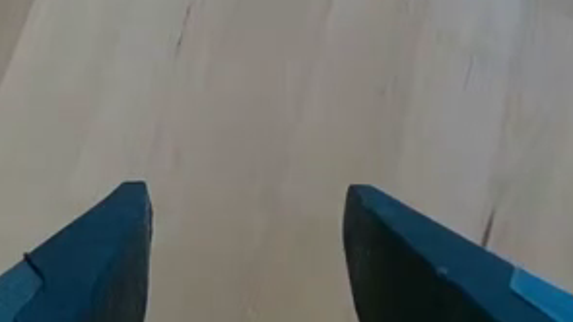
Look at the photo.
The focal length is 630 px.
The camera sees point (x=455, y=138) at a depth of 31.9 cm.
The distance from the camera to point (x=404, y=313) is 8.5 cm.
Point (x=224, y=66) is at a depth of 30.3 cm.
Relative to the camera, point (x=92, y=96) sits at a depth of 28.8 cm.
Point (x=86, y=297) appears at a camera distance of 6.6 cm.
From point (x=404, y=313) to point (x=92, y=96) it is 23.5 cm.
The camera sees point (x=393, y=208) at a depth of 9.4 cm.
